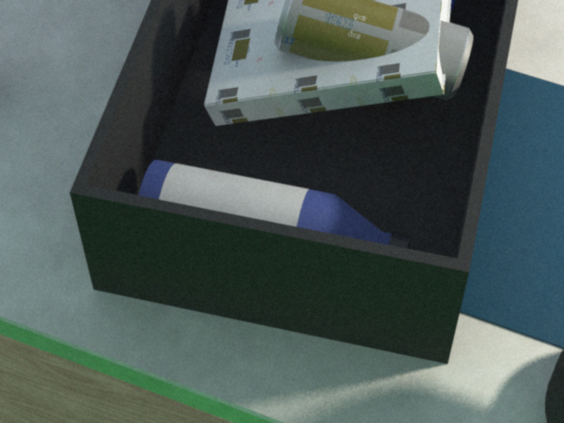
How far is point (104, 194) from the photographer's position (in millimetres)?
785

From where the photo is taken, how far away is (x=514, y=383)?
2.755ft

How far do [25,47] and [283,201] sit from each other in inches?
12.12

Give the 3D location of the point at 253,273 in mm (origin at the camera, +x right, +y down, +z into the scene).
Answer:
(-19, 42, 813)

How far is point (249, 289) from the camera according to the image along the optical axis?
83.0cm

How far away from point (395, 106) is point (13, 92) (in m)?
0.311

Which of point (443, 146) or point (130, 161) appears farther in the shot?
point (443, 146)

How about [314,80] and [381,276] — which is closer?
[381,276]

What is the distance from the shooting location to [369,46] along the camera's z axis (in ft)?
2.772

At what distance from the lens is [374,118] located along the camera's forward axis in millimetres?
972

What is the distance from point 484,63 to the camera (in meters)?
1.005

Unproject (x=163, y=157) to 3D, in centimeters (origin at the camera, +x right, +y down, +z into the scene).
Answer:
(-9.3, -4.2, 95.0)

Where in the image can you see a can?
(367, 34)

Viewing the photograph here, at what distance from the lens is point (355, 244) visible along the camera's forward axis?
76.2 centimetres

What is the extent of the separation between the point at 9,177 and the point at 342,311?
11.57 inches

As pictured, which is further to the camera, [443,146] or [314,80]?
[443,146]

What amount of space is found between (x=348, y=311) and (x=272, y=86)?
0.559ft

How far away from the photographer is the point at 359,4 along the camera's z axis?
2.790 feet
